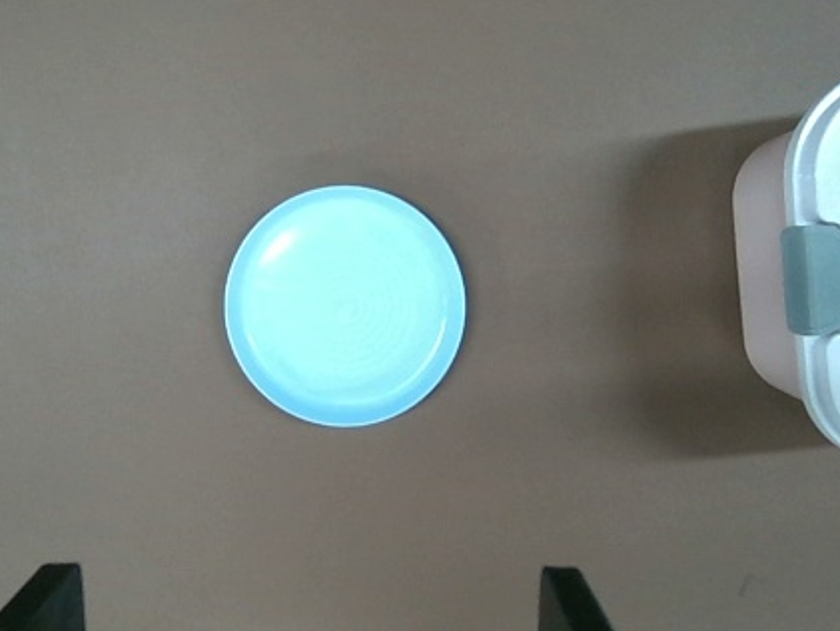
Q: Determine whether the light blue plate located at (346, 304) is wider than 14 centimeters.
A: Yes
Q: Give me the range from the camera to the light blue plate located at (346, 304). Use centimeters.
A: ~60.6 centimeters
